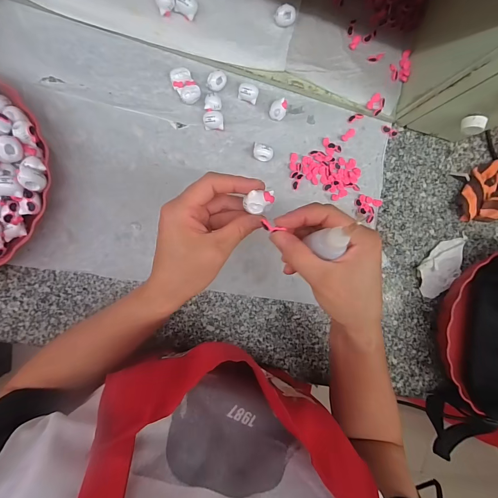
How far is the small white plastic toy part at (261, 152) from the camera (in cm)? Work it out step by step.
Edge pixels: (252, 152), (273, 152)
Actual size ≈ 2.8 cm
Apparent size = 273 − 252 = 21 px
Focal length ≈ 290 px
Depth = focal length × actual size ÷ apparent size = 290 × 2.8 ÷ 21 = 38.7 cm
